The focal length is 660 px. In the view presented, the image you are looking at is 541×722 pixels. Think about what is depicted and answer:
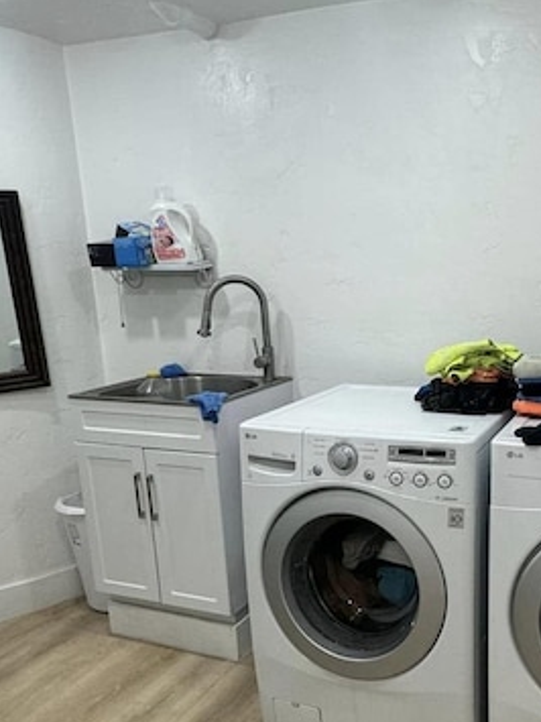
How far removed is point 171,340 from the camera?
2.98m

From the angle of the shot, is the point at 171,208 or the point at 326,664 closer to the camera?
the point at 326,664

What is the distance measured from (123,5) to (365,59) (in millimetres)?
826

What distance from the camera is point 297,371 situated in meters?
2.67

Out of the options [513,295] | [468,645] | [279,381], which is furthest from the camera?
[279,381]

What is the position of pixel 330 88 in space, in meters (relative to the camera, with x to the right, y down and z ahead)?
(0.25, -0.94, 2.46)

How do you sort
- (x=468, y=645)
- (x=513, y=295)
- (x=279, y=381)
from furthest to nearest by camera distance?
(x=279, y=381), (x=513, y=295), (x=468, y=645)

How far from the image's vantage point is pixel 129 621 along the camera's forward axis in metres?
2.60

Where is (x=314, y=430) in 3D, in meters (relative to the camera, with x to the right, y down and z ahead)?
(0.13, 0.19, 1.73)

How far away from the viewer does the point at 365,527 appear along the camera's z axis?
1.82 m

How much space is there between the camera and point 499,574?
4.80 ft

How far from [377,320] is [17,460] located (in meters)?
1.58

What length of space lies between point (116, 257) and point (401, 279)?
1.11m

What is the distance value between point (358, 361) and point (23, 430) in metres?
1.41

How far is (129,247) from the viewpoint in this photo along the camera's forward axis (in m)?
2.76

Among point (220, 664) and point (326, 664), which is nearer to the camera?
point (326, 664)

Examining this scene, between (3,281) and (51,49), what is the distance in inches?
36.7

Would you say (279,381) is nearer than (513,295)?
No

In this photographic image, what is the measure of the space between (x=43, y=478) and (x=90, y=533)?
447 mm

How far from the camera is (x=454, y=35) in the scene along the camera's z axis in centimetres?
220

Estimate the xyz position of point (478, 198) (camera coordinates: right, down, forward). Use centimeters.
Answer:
(72, -54, 222)

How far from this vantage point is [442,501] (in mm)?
1524

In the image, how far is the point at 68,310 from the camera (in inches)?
120
